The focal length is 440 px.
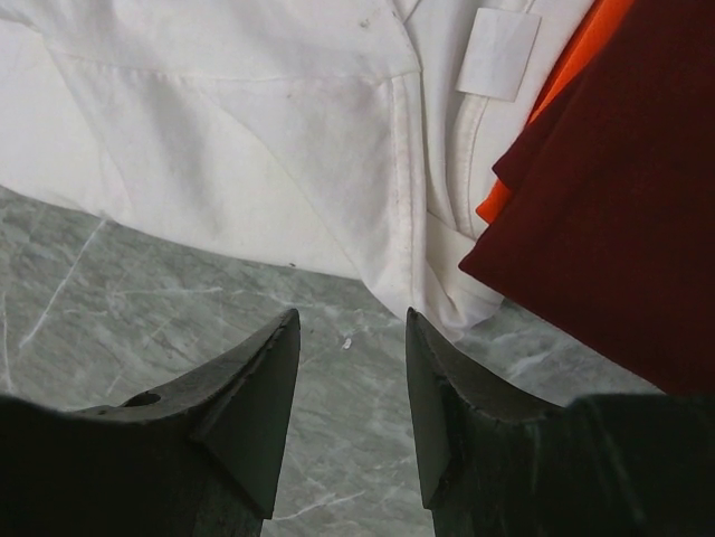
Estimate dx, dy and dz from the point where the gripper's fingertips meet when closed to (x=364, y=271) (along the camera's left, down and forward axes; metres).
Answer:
(-0.005, -0.016, 0.046)

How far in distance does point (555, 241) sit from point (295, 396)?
0.182m

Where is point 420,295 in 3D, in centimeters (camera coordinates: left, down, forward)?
(-2.3, 1.3, 18.8)

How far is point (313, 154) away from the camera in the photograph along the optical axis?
19.5cm

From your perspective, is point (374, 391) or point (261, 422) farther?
point (374, 391)

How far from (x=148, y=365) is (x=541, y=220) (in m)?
0.278

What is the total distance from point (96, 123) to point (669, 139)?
26.2cm

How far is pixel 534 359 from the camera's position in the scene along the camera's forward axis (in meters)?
0.206

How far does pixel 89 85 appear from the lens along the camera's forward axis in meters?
0.229

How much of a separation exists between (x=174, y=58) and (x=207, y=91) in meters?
0.022

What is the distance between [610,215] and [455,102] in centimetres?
7.5

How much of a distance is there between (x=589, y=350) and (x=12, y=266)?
39.1cm

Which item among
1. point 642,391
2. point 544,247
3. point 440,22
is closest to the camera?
point 544,247

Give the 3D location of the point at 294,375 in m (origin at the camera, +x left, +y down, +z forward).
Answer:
(0.023, 0.034, 0.138)

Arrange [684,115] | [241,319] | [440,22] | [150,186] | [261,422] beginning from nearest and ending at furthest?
[261,422] < [684,115] < [440,22] < [150,186] < [241,319]

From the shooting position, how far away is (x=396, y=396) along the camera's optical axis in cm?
23.9

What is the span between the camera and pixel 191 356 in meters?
0.286

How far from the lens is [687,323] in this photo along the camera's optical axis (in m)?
0.138

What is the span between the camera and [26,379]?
366 mm

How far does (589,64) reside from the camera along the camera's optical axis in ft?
0.430

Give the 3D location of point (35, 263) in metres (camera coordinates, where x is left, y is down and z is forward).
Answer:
(0.241, -0.002, 0.316)

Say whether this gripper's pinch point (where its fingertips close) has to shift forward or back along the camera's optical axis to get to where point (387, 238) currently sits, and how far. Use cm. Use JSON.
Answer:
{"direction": "forward", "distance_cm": 4.2}

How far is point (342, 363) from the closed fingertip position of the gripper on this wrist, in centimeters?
10.3

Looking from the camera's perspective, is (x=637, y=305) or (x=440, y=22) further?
(x=440, y=22)

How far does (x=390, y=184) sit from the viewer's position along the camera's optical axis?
18.7 cm

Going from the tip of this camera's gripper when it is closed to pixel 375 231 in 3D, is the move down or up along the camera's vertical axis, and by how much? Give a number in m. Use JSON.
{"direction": "up", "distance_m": 0.034}
